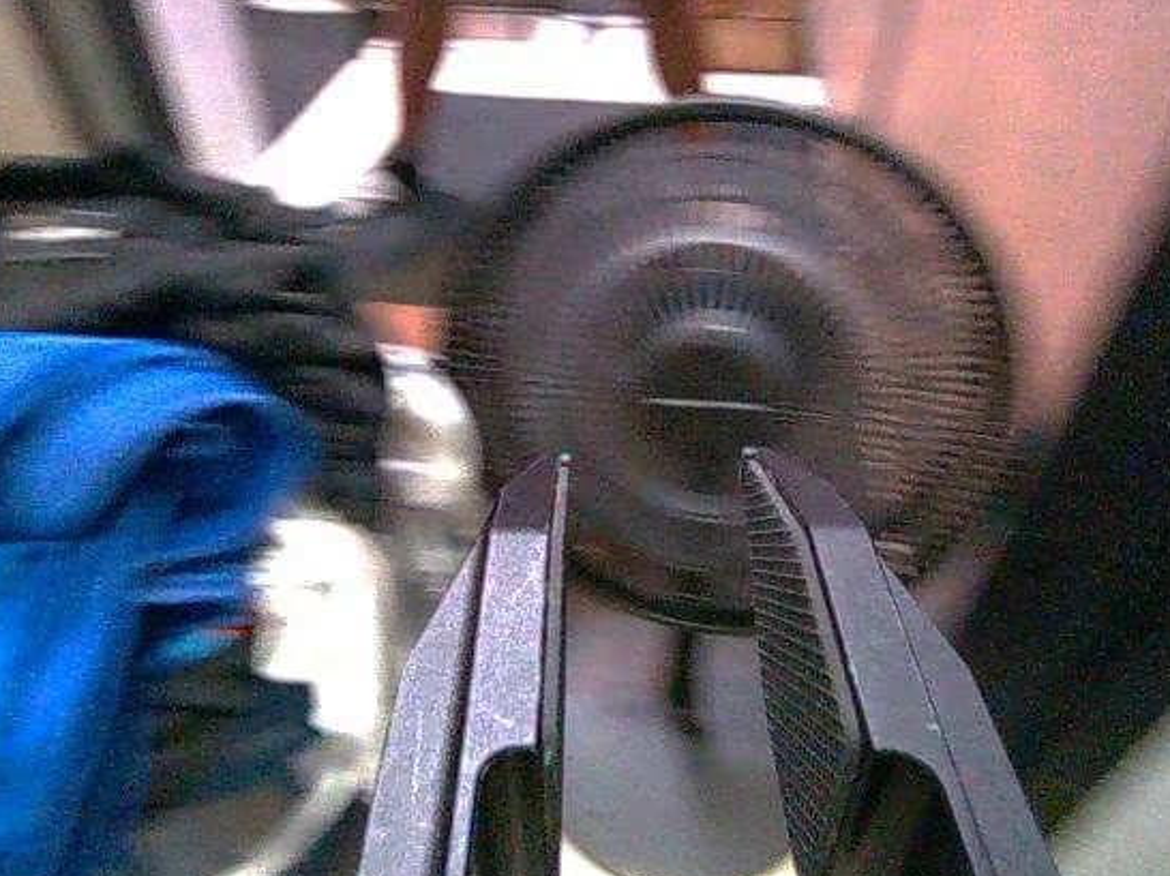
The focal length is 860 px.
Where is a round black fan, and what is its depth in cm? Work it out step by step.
Position in the image: (721, 277)
Endpoints: (483, 430), (990, 284)
Size in pixels = √((990 − 483)² + (430 − 284)²) = 528 px
True size ≈ 29.2 cm
Depth = focal length × true size ÷ size in pixels = 860 × 29.2 ÷ 528 = 47.6 cm
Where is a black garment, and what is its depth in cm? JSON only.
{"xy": [116, 245], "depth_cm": 33.0}
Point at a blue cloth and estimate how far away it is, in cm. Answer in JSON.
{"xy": [78, 489], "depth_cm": 26.6}
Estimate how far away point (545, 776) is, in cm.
6.8
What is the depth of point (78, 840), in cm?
25.9
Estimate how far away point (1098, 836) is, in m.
0.43
